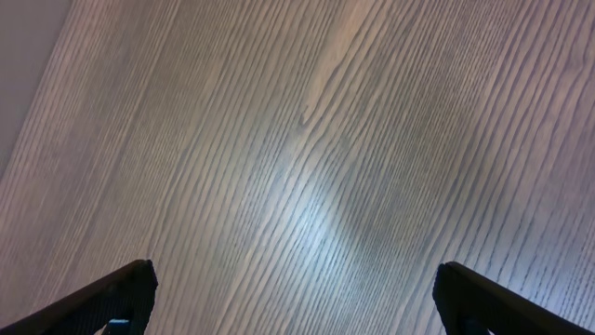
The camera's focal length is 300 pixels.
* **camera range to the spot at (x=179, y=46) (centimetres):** 37.7
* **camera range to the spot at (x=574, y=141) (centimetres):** 27.3
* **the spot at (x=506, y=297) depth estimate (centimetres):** 6.7
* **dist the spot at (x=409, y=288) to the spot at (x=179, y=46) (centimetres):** 38.1
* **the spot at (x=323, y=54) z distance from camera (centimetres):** 33.4
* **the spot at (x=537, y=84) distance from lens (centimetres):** 28.3
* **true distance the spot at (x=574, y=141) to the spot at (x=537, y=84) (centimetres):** 6.2
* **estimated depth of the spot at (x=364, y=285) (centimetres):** 30.2
